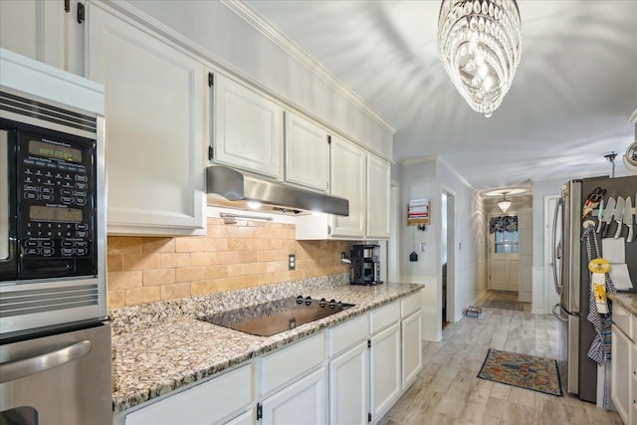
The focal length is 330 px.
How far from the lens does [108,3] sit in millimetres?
1139

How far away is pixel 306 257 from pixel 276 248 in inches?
14.8

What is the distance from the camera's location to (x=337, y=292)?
2639 millimetres

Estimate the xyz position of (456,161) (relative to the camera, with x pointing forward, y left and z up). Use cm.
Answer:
(477, -201, 74)

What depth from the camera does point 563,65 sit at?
2137mm

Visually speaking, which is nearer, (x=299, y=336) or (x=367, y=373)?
(x=299, y=336)

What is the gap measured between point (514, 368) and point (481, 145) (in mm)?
2491

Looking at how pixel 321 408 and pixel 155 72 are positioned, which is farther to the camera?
pixel 321 408

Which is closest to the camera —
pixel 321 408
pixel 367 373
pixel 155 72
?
pixel 155 72

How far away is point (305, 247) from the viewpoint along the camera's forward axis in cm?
264

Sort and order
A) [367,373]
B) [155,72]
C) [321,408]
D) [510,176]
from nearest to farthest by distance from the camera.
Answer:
[155,72] < [321,408] < [367,373] < [510,176]

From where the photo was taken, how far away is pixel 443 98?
2.66 metres

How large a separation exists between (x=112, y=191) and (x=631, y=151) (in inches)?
144

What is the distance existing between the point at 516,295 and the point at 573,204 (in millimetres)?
6115

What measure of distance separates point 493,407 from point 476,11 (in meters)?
2.83

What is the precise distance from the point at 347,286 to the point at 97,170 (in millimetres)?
2485

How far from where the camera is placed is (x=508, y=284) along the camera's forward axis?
27.5 ft

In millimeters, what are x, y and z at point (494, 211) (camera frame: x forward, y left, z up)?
(8766, -4715, 27)

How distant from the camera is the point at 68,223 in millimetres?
697

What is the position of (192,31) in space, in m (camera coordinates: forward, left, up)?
(1.43, 0.55, 0.80)

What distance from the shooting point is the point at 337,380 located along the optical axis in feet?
6.02

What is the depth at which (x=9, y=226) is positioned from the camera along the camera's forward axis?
2.02ft

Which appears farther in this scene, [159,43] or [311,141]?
[311,141]
